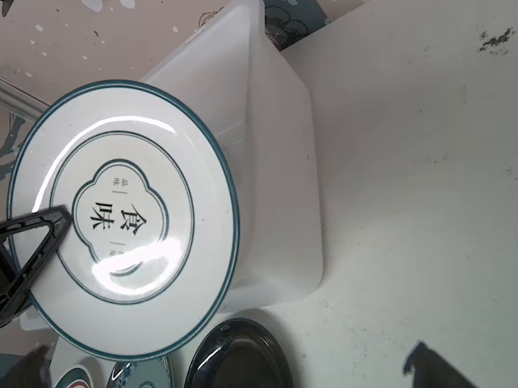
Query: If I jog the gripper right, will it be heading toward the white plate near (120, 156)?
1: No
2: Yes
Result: 1: No
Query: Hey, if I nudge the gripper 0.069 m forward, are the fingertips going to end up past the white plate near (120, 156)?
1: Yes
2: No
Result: 2: No
